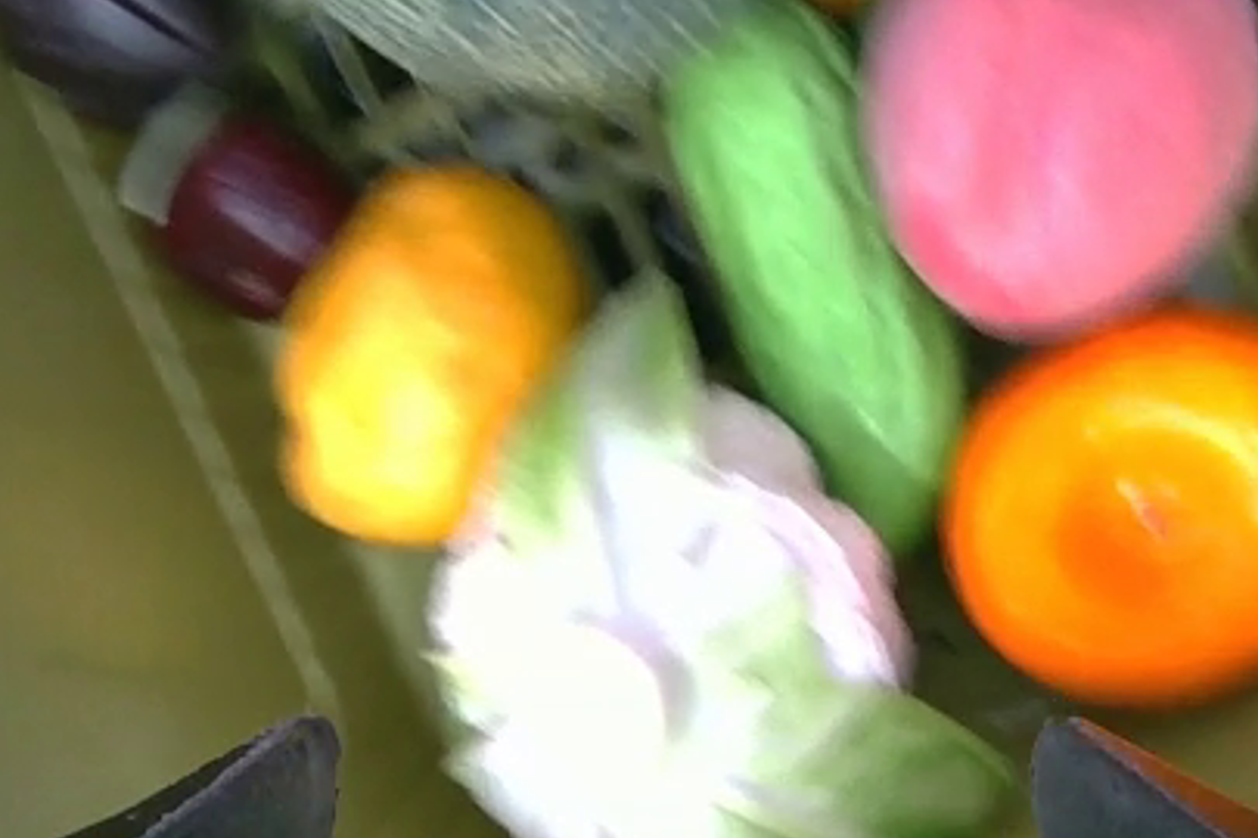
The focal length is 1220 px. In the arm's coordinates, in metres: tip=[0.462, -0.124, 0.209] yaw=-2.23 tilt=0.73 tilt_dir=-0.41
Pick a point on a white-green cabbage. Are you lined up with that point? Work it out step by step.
White-green cabbage: pixel (672, 647)
Where the gripper would land, going straight down: (787, 611)
Gap right in the picture ~ -0.022 m
Gap up in the picture ~ -0.007 m
Picture right, in the arm's axes = (cos(yaw), sin(yaw)) = (cos(-2.23), sin(-2.23)) = (-0.612, -0.790)
Picture up, in the arm's axes = (-sin(yaw), cos(yaw)) = (0.790, -0.612)
Move = gap right * picture right + gap up * picture up = -0.022 * (-0.612, -0.790) + (-0.007) * (0.790, -0.612) = (0.008, 0.022) m
Goal = tip + move = (0.462, -0.124) + (0.008, 0.022) = (0.470, -0.102) m
Distance to move = sqrt(0.008**2 + 0.022**2) = 0.023 m
Lined up (within 0.02 m)? 0.023 >= 0.02, so no
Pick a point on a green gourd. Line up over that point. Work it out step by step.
Green gourd: pixel (846, 342)
Where the gripper would land, going straight down: (787, 611)
Gap right in the picture ~ 0.008 m
Gap up in the picture ~ 0.053 m
Picture right, in the arm's axes = (cos(yaw), sin(yaw)) = (cos(-2.23), sin(-2.23)) = (-0.612, -0.790)
Picture up, in the arm's axes = (-sin(yaw), cos(yaw)) = (0.790, -0.612)
Move = gap right * picture right + gap up * picture up = 0.008 * (-0.612, -0.790) + 0.053 * (0.790, -0.612) = (0.037, -0.039) m
Goal = tip + move = (0.462, -0.124) + (0.037, -0.039) = (0.499, -0.163) m
Distance to move = sqrt(0.037**2 + (-0.039)**2) = 0.054 m
Lined up already (within 0.02 m)? 0.054 >= 0.02, so no
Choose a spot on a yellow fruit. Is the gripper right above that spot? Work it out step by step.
Yellow fruit: pixel (439, 311)
Where the gripper would land, going straight down: (787, 611)
Gap right in the picture ~ -0.079 m
Gap up in the picture ~ 0.060 m
Picture right, in the arm's axes = (cos(yaw), sin(yaw)) = (cos(-2.23), sin(-2.23)) = (-0.612, -0.790)
Picture up, in the arm's axes = (-sin(yaw), cos(yaw)) = (0.790, -0.612)
Move = gap right * picture right + gap up * picture up = -0.079 * (-0.612, -0.790) + 0.060 * (0.790, -0.612) = (0.096, 0.026) m
Goal = tip + move = (0.462, -0.124) + (0.096, 0.026) = (0.558, -0.098) m
Distance to move = sqrt(0.096**2 + 0.026**2) = 0.099 m
Lined up (within 0.02 m)? 0.099 >= 0.02, so no
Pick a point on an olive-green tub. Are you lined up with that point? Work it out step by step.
Olive-green tub: pixel (4, 460)
Where the gripper would land, going straight down: (787, 611)
Gap right in the picture ~ -0.157 m
Gap up in the picture ~ 0.030 m
Picture right, in the arm's axes = (cos(yaw), sin(yaw)) = (cos(-2.23), sin(-2.23)) = (-0.612, -0.790)
Picture up, in the arm's axes = (-sin(yaw), cos(yaw)) = (0.790, -0.612)
Move = gap right * picture right + gap up * picture up = -0.157 * (-0.612, -0.790) + 0.030 * (0.790, -0.612) = (0.120, 0.106) m
Goal = tip + move = (0.462, -0.124) + (0.120, 0.106) = (0.582, -0.018) m
Distance to move = sqrt(0.120**2 + 0.106**2) = 0.160 m
Lined up (within 0.02 m)? 0.160 >= 0.02, so no
